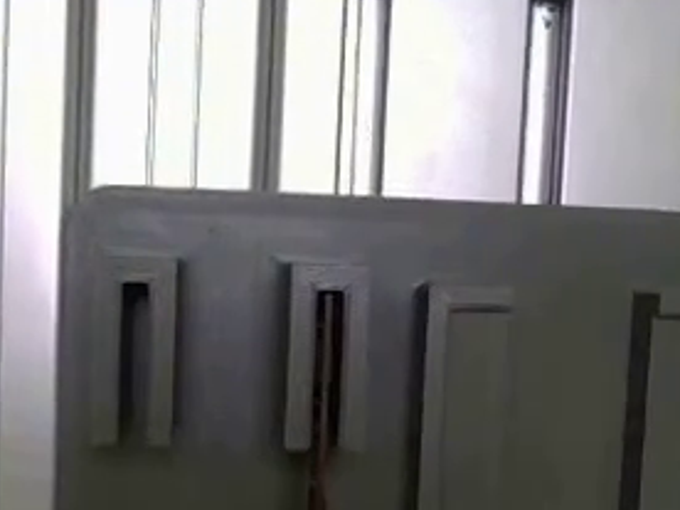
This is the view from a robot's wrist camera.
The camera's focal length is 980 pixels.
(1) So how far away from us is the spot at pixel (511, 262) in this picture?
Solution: 0.205 meters
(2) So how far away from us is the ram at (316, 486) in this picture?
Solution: 0.194 meters
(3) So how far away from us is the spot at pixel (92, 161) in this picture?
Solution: 0.204 meters
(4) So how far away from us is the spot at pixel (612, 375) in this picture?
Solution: 0.207 meters
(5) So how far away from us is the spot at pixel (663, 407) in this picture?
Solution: 0.204 meters
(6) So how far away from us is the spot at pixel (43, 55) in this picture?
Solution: 0.203 meters
